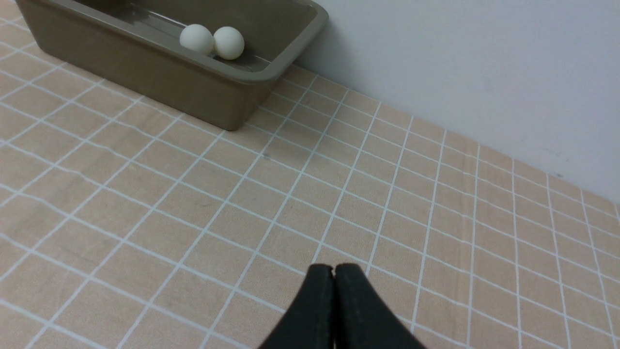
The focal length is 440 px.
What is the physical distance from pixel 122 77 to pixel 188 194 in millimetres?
166

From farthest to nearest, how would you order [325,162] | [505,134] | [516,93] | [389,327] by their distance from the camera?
[505,134], [516,93], [325,162], [389,327]

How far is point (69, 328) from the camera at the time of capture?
0.965 feet

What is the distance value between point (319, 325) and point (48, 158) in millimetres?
391

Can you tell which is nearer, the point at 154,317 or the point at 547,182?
the point at 154,317

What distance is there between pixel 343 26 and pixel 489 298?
1.234 feet

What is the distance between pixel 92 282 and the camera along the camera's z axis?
0.321 metres

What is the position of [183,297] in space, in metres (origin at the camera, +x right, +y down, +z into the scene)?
(-0.103, 0.087, 0.332)

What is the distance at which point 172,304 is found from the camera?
1.069 feet

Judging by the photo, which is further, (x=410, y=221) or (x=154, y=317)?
(x=410, y=221)

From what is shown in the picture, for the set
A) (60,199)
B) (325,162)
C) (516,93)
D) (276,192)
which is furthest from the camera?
(516,93)

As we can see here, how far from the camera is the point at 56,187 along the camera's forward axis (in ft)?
1.217

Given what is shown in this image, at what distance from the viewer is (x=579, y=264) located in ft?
1.584

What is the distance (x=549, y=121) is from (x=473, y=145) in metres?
0.094

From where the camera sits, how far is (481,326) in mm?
388

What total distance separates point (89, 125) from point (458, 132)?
1.494ft

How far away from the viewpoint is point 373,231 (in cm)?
43.5

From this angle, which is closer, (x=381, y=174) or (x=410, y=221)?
(x=410, y=221)

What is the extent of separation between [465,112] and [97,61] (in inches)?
17.69

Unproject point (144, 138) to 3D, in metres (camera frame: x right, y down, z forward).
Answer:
(-0.175, -0.043, 0.440)

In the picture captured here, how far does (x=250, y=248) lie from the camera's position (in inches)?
14.96

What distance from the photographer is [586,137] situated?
0.557m

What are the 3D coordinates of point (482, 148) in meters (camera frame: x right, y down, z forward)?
(0.223, -0.047, 0.604)
